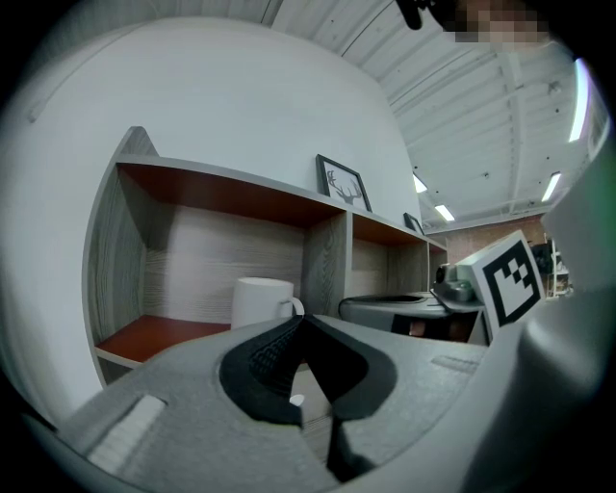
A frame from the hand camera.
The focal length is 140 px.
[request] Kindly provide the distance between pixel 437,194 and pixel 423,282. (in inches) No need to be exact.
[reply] 130 inches
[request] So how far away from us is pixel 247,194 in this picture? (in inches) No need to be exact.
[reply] 7 inches
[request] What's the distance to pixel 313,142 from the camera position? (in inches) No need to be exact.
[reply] 14 inches
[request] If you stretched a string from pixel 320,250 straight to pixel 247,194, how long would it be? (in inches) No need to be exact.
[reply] 6 inches
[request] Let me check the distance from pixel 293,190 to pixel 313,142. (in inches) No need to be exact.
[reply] 12 inches
